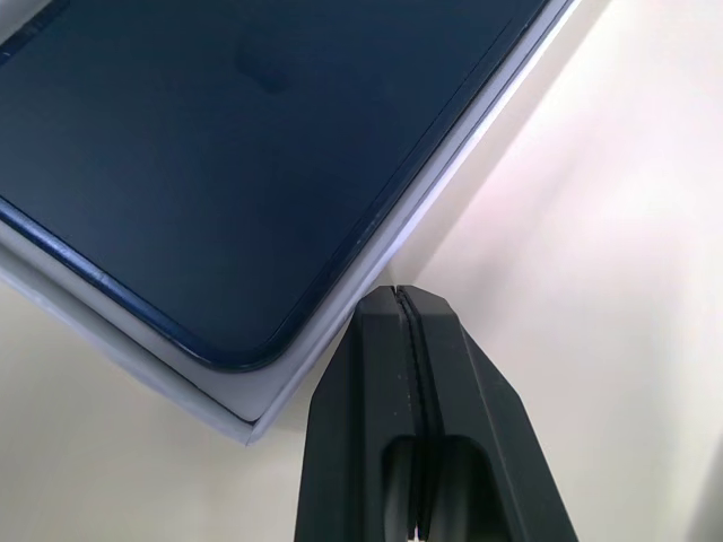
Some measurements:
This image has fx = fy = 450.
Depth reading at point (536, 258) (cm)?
11.5 cm.

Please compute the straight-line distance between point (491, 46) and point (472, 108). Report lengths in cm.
1.7 cm.

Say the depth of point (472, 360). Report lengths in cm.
6.8 cm.

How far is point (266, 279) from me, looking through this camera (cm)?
8.7 cm.

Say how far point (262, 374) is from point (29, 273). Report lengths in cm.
5.0 cm.

